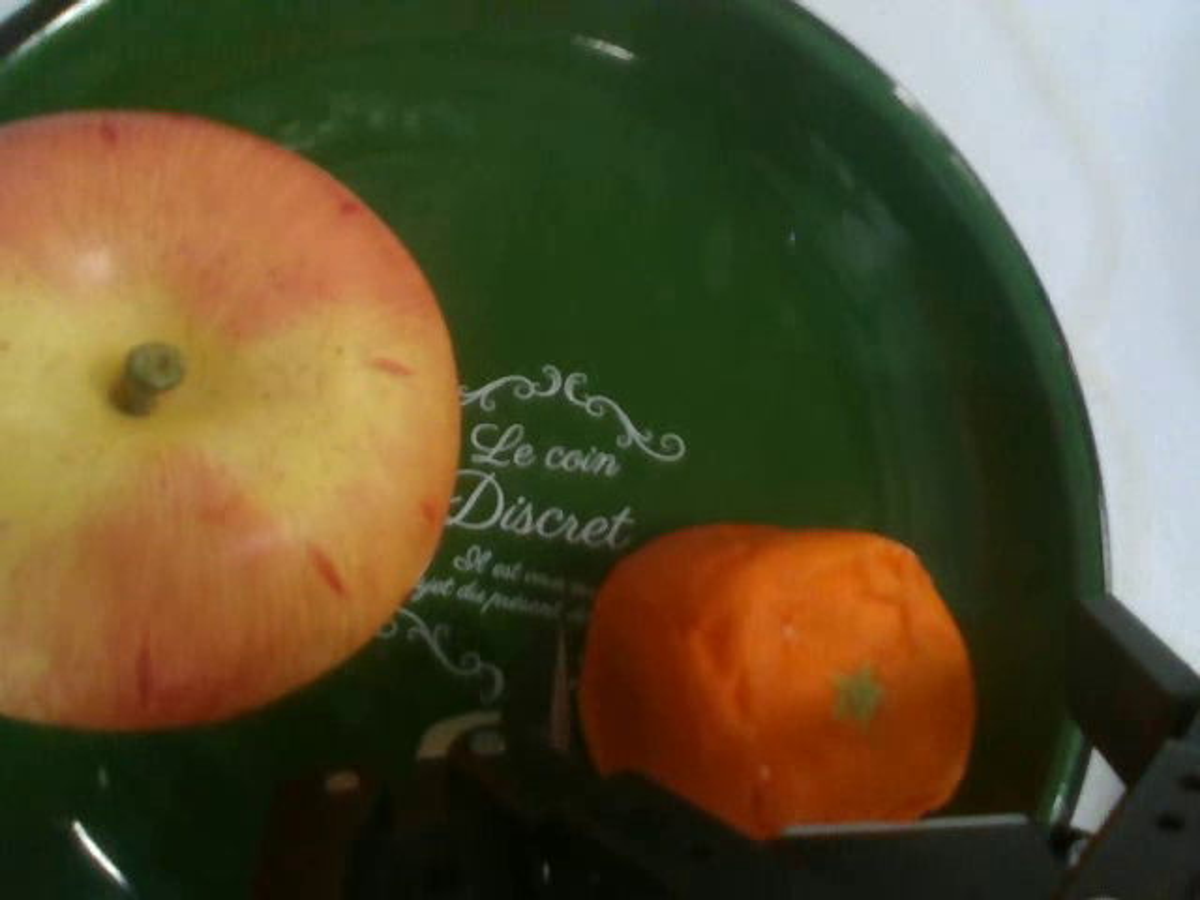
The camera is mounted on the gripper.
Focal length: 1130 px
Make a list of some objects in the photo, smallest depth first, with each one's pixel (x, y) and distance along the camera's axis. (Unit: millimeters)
- red yellow apple: [229, 405]; 136 mm
- green plate: [694, 261]; 233 mm

